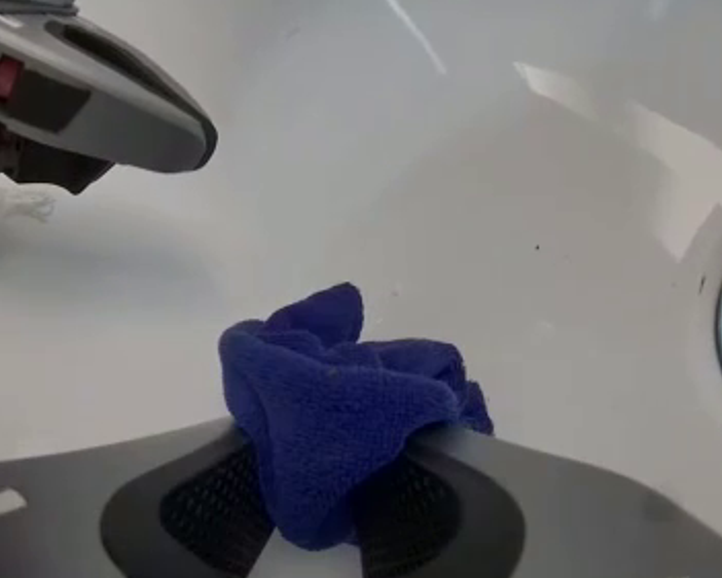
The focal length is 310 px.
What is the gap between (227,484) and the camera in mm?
73

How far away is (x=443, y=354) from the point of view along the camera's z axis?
0.105 meters

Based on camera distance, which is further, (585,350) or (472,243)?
(472,243)

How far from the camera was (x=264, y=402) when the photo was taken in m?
0.083

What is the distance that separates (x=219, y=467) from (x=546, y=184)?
16.2cm

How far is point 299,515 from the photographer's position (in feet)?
0.272

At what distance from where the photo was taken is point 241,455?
0.080 metres

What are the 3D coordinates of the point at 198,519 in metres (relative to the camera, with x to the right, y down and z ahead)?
(-0.038, 0.058, 0.062)

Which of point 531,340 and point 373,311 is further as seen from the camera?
point 373,311

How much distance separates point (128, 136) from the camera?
80mm

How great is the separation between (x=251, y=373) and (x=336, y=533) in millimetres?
60

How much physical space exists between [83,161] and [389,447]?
17.0 cm

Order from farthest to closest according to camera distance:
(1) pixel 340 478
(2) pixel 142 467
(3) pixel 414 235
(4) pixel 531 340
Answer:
1. (3) pixel 414 235
2. (4) pixel 531 340
3. (1) pixel 340 478
4. (2) pixel 142 467

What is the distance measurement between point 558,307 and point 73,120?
187 mm

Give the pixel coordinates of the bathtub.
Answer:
(533,46)

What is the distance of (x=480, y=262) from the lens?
140 mm

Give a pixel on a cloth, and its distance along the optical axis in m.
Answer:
(336, 406), 0.080 m

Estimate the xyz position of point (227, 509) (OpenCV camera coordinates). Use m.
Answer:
(-0.035, 0.061, 0.073)

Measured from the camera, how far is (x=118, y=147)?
3.18 inches
